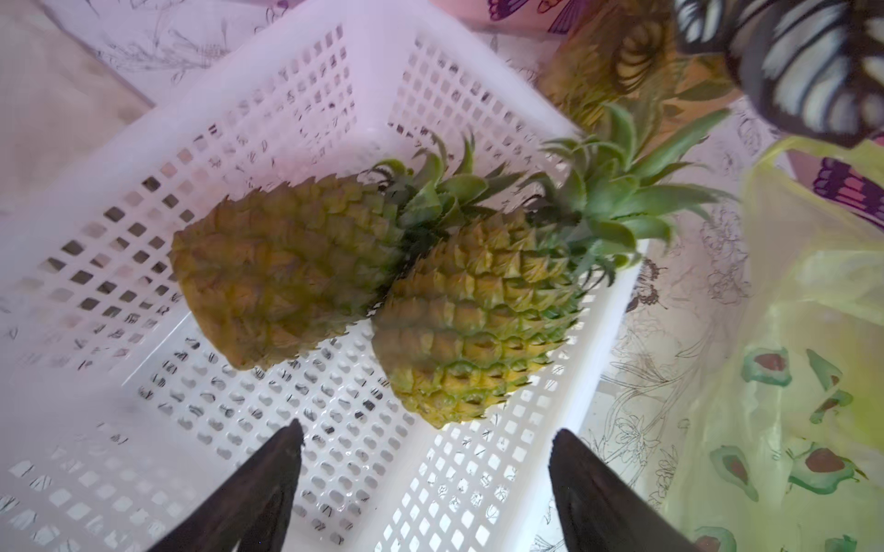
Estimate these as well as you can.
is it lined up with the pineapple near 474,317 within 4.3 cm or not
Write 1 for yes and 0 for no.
1
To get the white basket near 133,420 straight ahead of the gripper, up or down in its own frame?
down
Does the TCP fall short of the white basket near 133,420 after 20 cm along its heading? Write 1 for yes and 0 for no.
0
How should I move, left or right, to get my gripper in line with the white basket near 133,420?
left
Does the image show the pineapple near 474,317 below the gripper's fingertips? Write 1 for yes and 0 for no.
0
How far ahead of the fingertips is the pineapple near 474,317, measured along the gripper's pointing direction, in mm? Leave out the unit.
72
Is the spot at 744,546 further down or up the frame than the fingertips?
down
